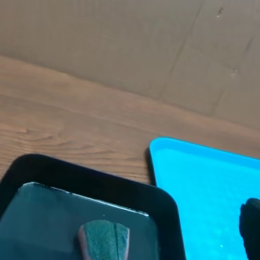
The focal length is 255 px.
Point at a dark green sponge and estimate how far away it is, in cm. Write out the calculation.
Location: (103, 240)
Edges: (79, 240), (128, 240)
Span in the image = 128 - 79 = 49 px
Physical span ≈ 4.7 cm
Depth = focal length × physical span / span in the image = 255 × 4.7 / 49 = 24.5 cm
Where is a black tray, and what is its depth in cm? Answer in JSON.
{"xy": [24, 175], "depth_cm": 28.6}
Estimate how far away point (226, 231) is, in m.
0.333
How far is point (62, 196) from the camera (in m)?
0.294
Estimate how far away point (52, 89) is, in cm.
51.8
